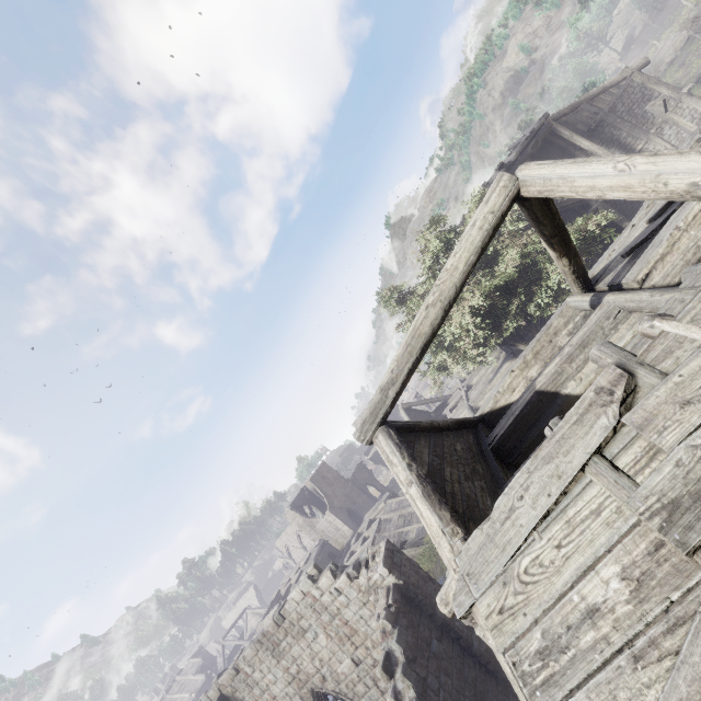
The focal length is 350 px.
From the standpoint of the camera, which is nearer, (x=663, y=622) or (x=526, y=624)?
(x=663, y=622)

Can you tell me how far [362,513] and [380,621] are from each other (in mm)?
36167

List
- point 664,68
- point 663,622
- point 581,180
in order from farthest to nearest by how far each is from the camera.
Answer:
point 664,68, point 581,180, point 663,622

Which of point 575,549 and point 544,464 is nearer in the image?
point 575,549

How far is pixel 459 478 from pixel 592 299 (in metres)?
5.28

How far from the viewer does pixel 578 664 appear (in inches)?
107

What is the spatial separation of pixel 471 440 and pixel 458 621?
7.30m

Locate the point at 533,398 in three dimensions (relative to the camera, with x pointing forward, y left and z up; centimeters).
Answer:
(762, -399, -104)

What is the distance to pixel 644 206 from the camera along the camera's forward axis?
29.0 feet

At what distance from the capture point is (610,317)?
7.07 meters

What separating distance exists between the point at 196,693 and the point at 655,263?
6569 centimetres

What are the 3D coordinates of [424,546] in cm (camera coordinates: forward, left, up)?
(2475, -522, -1381)

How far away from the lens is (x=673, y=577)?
2.47 metres

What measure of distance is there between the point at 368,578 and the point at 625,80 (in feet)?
97.4

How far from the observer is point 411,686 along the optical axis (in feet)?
29.8

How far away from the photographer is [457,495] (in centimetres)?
556

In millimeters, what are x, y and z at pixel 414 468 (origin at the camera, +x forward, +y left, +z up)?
(5395, -986, -1812)

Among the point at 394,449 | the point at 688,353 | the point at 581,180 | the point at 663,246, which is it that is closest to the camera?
the point at 688,353

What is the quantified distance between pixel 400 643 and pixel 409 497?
771cm

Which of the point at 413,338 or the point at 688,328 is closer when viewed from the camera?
the point at 688,328

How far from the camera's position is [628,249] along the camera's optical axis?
7523mm

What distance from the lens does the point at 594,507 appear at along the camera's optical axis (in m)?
3.05

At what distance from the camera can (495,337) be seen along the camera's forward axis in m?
16.8
